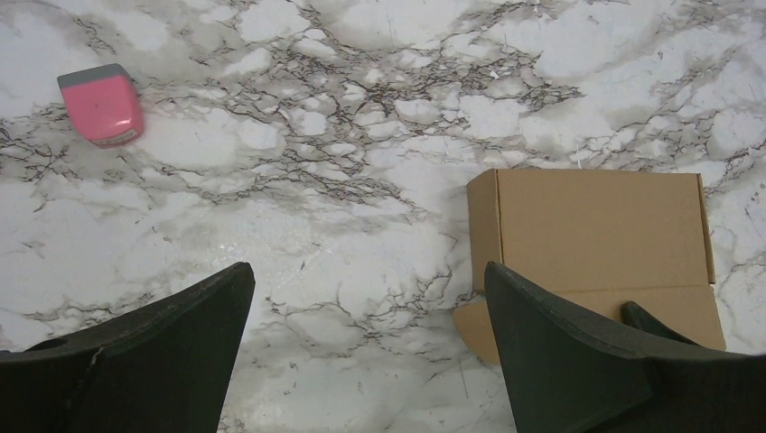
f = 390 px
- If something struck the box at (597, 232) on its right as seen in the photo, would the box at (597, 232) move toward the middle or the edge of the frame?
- The middle
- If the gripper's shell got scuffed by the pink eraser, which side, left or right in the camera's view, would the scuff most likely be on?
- Left
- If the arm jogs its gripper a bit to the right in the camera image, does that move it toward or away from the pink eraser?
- Away from
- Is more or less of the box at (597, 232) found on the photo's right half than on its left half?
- More
